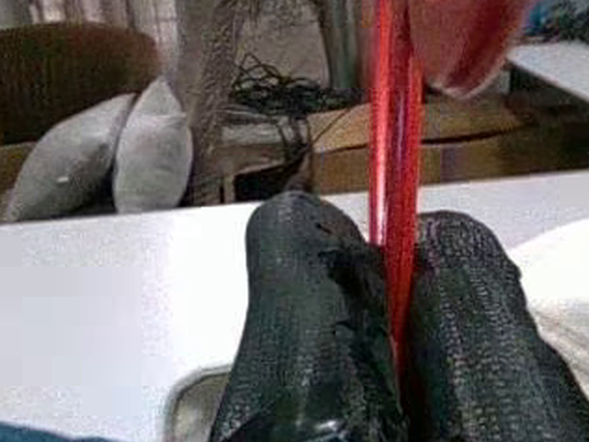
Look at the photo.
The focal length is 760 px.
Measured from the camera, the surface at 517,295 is 7.7 cm away.
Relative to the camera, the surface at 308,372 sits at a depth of 6.4 cm.
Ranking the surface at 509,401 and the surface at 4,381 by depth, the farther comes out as the surface at 4,381.
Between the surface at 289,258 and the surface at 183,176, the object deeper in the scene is the surface at 183,176.
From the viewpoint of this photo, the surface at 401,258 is 8.4 cm away.
